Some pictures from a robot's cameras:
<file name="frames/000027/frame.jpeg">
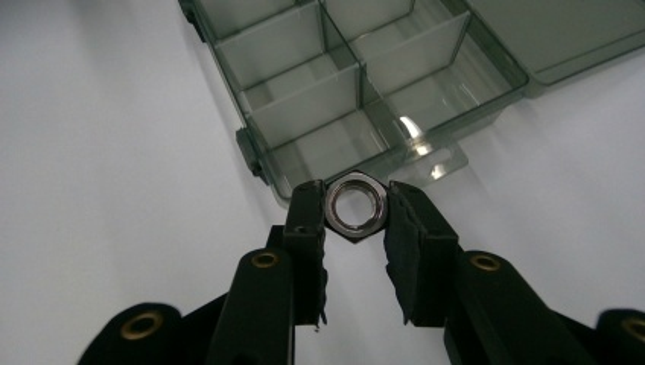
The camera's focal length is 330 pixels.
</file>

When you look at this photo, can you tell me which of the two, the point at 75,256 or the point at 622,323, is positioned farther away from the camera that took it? the point at 75,256
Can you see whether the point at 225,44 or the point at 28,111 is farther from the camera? the point at 28,111
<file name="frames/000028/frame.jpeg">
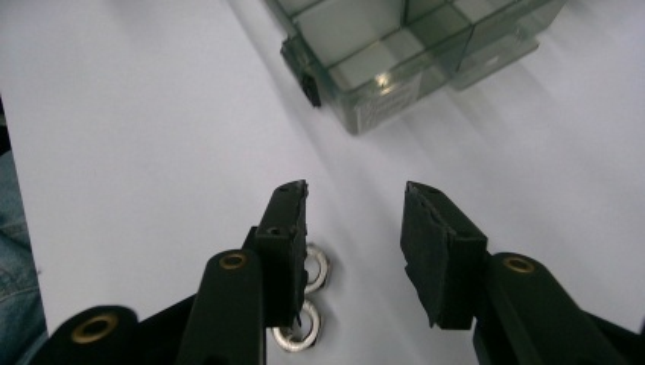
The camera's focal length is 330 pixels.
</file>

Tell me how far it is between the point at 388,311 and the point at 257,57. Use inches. 6.4 in
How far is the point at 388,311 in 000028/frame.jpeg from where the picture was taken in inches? 5.8 in
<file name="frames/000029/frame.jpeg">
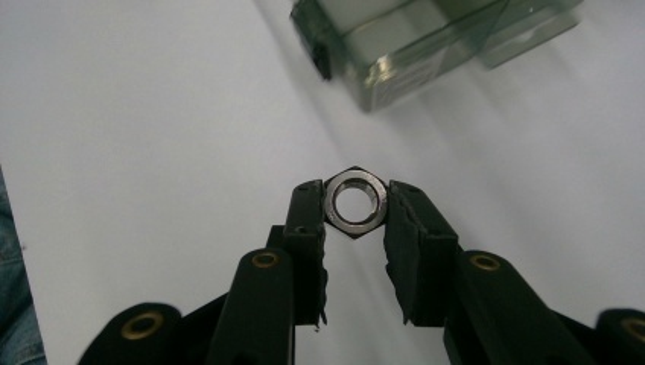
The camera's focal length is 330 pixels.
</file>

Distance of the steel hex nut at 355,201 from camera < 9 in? yes
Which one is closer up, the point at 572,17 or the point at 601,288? the point at 601,288
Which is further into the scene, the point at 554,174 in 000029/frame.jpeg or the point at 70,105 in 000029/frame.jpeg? the point at 70,105 in 000029/frame.jpeg
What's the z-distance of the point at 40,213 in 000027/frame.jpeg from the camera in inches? 8.1 in
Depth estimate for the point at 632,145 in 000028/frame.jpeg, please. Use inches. 6.0 in
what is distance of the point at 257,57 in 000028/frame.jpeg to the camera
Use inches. 8.1 in
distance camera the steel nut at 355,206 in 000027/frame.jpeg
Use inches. 7.4 in
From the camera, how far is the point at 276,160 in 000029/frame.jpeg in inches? 6.4 in
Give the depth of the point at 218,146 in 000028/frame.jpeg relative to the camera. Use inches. 7.4 in
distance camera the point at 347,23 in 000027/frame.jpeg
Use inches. 8.2 in
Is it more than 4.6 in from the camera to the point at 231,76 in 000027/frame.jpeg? yes
